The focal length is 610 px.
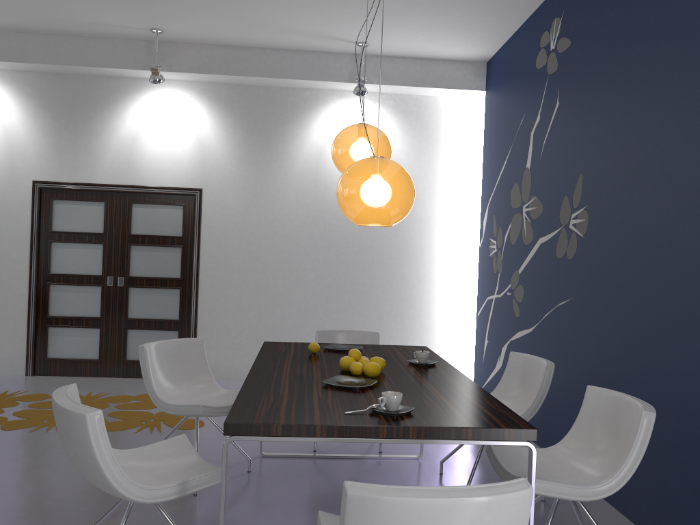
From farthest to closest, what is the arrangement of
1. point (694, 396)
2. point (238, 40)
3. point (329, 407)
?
1. point (238, 40)
2. point (694, 396)
3. point (329, 407)

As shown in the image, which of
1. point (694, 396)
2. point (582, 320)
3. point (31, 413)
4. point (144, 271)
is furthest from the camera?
point (144, 271)

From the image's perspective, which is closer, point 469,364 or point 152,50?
point 152,50

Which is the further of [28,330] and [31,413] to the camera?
[28,330]

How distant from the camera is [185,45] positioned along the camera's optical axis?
6186 millimetres

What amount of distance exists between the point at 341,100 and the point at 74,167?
293 centimetres

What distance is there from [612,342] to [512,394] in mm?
692

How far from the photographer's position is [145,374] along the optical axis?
363 cm

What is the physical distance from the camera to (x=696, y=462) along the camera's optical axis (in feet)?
9.12

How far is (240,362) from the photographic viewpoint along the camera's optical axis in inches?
258

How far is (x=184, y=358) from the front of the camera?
3952mm

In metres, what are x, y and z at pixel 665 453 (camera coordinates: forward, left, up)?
(3.02, -1.57, -0.95)

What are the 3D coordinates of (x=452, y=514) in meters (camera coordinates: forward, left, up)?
(1.49, -0.25, -0.62)

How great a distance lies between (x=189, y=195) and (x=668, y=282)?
485 centimetres

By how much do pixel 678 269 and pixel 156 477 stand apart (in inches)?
102

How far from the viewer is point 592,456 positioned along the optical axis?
9.05 feet

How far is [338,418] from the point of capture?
7.34 feet

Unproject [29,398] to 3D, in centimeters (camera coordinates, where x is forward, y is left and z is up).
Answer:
(543, 287, -122)

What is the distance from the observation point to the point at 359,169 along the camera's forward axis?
2.63 m

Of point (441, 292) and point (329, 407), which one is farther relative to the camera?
point (441, 292)

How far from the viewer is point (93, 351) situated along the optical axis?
6.47m

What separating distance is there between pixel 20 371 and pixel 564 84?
5.93m

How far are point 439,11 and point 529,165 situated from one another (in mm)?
1518
